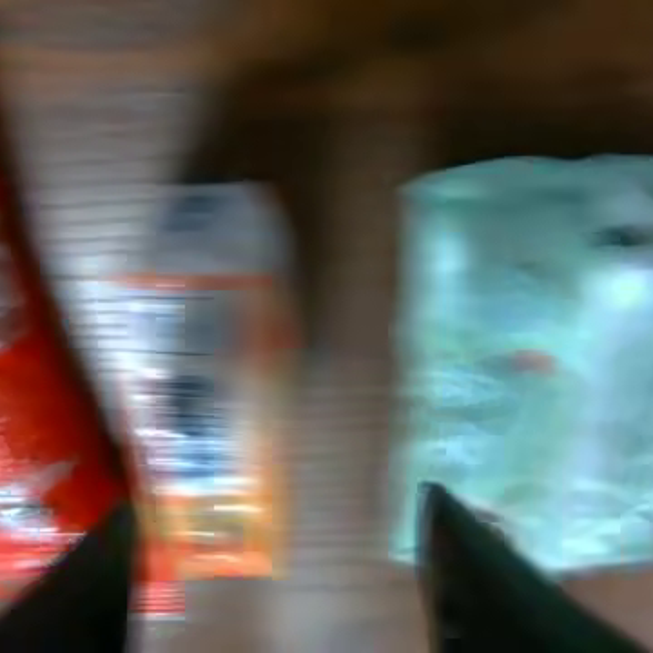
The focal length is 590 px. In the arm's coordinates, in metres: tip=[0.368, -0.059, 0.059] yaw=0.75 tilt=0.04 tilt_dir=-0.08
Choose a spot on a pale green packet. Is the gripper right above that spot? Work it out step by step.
Pale green packet: at (608, 271)
Where the gripper would land: (263, 458)
Gap right in the image ≈ 0.072 m
Gap up in the image ≈ 0.029 m
Image right, in the arm's axes = (cos(yaw), sin(yaw)) = (cos(0.75), sin(0.75)) = (0.732, 0.682)
Image up, in the arm's axes = (-sin(yaw), cos(yaw)) = (-0.682, 0.732)
Move = gap right · image right + gap up · image up = 0.072 · (0.732, 0.682) + 0.029 · (-0.682, 0.732) = (0.033, 0.070) m
Target = tip + move = (0.368, -0.059) + (0.033, 0.070) = (0.401, 0.011) m
Length of the move = √(0.033² + 0.070²) = 0.077 m
Lined up (within 0.02 m)? 0.077 ≥ 0.02, so no
